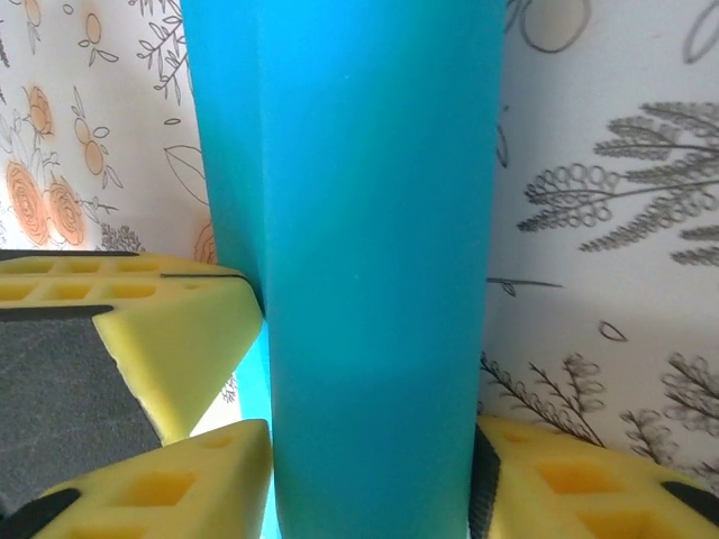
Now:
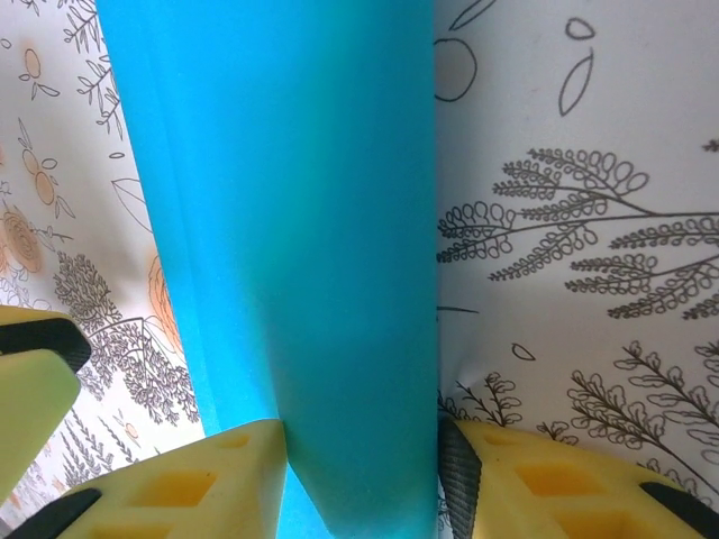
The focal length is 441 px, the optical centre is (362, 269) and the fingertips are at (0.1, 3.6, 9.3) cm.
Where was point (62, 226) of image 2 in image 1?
[108, 196]
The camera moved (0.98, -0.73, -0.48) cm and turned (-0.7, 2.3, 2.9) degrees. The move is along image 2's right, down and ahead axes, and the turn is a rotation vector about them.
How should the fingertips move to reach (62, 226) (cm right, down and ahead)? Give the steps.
Same point in image 1: (108, 196)
Lens distortion: small
Corrected for the turn = (108, 196) rotated by (0.7, -2.3, -2.9) degrees = (80, 202)
Disparity in y = 202 - 226 = -24 px
Pixels from centre = 202 - 269 = -67 px
Depth = (focal length * move down - pixels from centre * move ahead) / disparity = (441 * (-0.73) - (-67) * (-0.48)) / (-24) = (-321.93 - 32.16) / (-24) = -354.09 / (-24) = 14.8 cm
Right of the camera = (x - centre x) * depth / focal length = (62 - 362) * 14.8 / 441 = -10.1 cm
Down from the camera = (y - centre y) * depth / focal length = (226 - 269) * 14.8 / 441 = -1.4 cm
Offset = (right, down, depth) - fingertips = (-10.1, -1.4, 14.8) - (0.1, 3.6, 9.3) = (-10.2, -5.0, 5.5) cm
Would closing now pinch that exact spot? no
